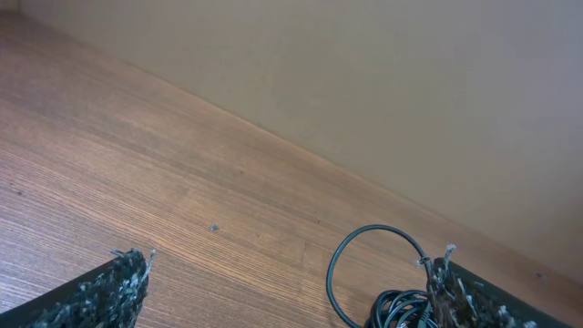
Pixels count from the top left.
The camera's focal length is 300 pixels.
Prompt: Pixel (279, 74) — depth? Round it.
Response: 0.58 metres

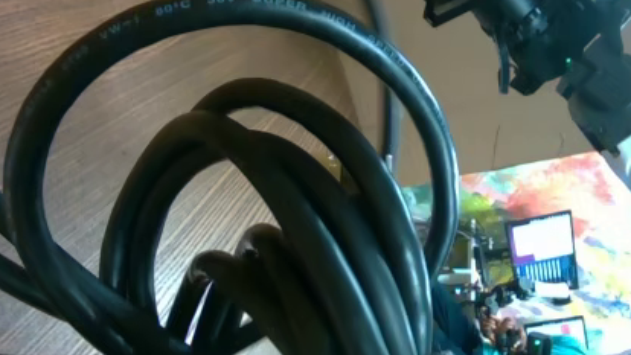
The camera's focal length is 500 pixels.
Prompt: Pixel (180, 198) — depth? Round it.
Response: 0.41 metres

